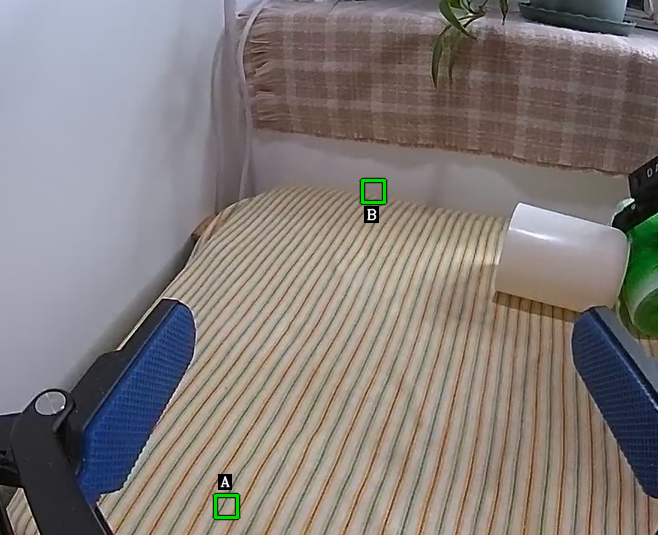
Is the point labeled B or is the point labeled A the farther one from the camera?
The point labeled B.

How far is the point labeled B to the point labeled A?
It's about 14.9 inches.

